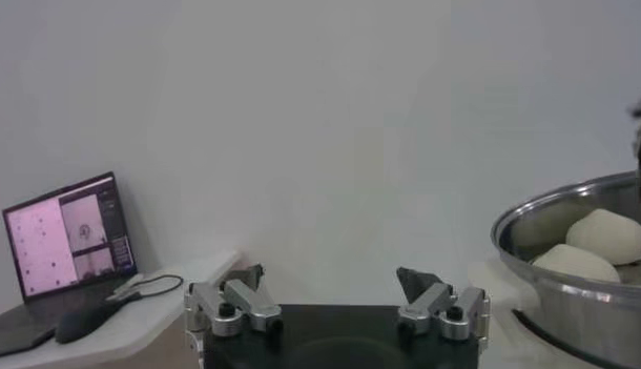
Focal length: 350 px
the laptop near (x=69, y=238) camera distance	80.6 centimeters
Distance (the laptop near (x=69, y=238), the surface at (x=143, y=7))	55.3 centimeters
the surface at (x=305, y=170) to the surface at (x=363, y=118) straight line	16.0 centimeters
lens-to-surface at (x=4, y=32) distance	80.7 centimeters
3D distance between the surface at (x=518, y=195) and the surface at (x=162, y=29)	79.7 centimeters
